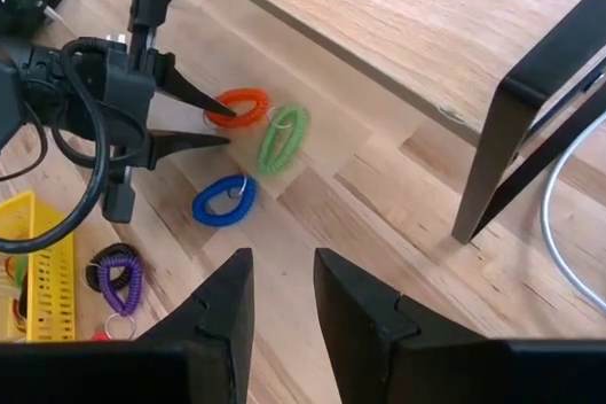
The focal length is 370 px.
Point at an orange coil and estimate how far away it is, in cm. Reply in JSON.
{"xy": [242, 106], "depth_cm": 34.5}
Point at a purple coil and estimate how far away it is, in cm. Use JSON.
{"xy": [116, 282], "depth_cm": 33.5}
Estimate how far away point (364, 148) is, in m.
0.29
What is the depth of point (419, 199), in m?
0.26
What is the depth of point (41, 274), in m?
0.32
